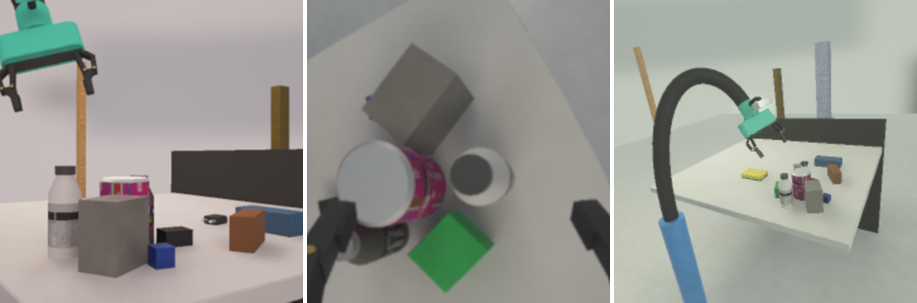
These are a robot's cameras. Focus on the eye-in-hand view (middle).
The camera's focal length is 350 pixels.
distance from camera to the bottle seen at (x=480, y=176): 25.0 cm.
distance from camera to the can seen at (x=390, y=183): 28.4 cm.
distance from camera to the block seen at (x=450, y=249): 33.2 cm.
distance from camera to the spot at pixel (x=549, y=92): 37.2 cm.
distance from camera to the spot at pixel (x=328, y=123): 42.8 cm.
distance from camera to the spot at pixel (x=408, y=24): 41.8 cm.
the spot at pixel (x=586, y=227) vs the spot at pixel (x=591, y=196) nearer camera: The spot at pixel (x=586, y=227).
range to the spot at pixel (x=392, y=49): 41.9 cm.
